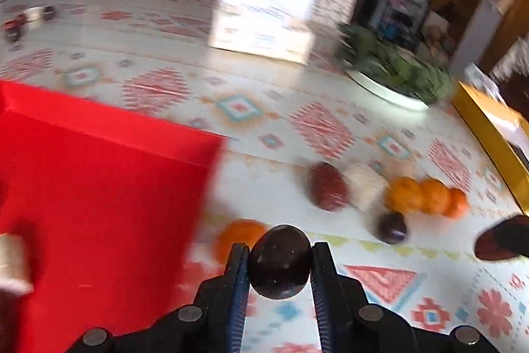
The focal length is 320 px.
Suppose the photo fades out column by column, beginning on the left. Is the red tray located at (102, 187) gone before the middle of the picture?
a. no
b. yes
=> b
To shove the red tray located at (102, 187) toward the middle of the image, which side of it do you press on, right or left?
a. left
b. right
=> a
